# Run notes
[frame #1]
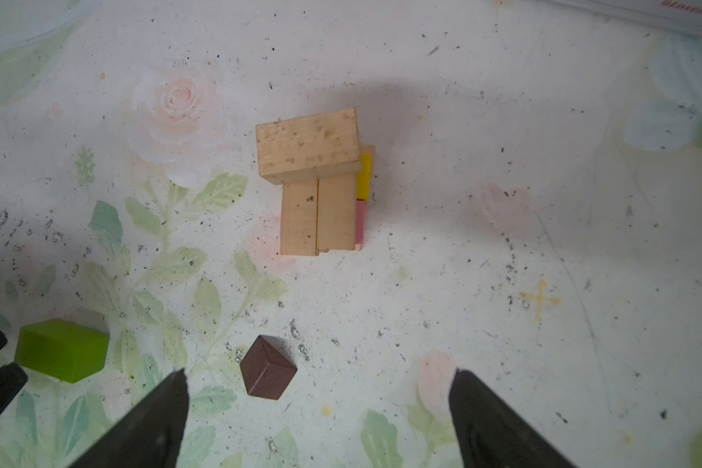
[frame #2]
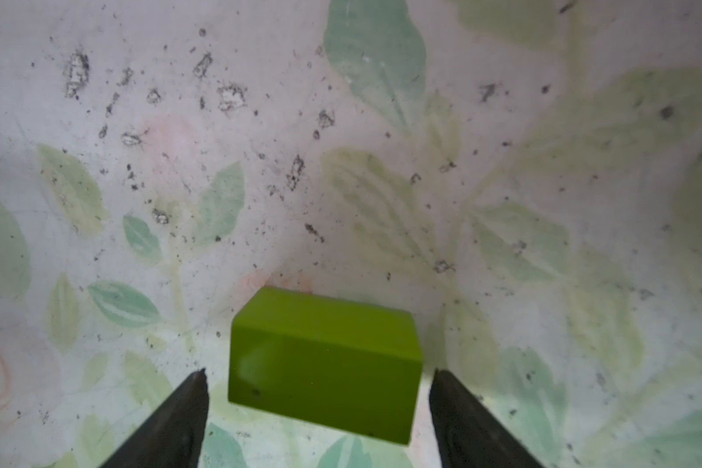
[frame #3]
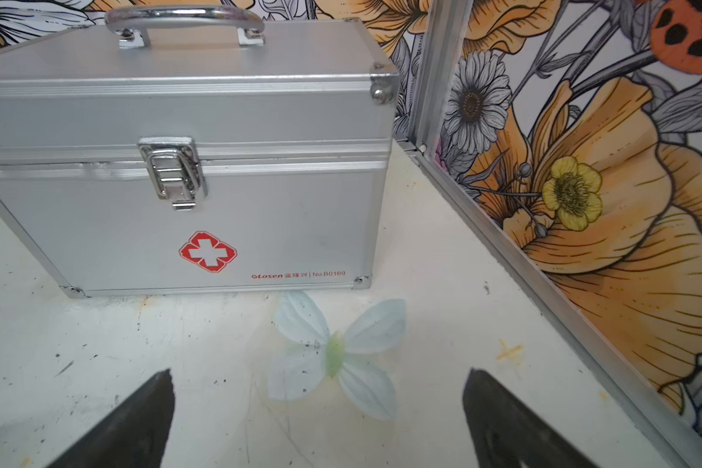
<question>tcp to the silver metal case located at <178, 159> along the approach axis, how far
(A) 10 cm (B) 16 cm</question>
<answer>A</answer>
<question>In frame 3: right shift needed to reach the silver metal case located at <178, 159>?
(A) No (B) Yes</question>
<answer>A</answer>
